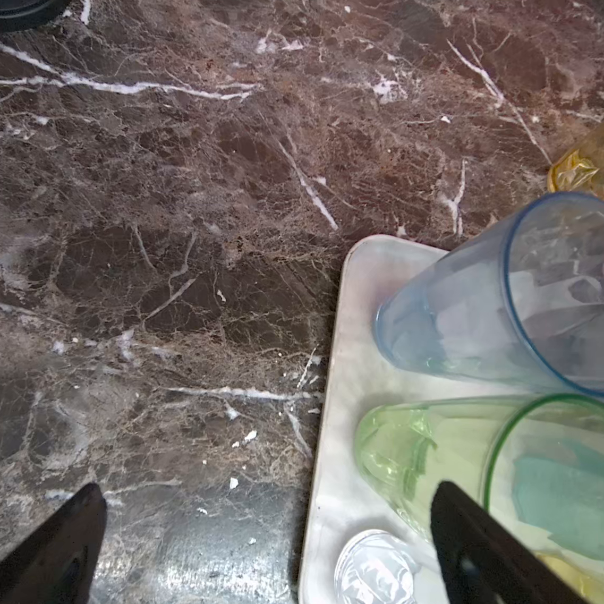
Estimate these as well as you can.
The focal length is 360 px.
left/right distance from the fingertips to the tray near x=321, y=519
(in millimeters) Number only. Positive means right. 38
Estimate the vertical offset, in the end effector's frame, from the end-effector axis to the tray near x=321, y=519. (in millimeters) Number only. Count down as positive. 149
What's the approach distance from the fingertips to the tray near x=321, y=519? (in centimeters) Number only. 9.3
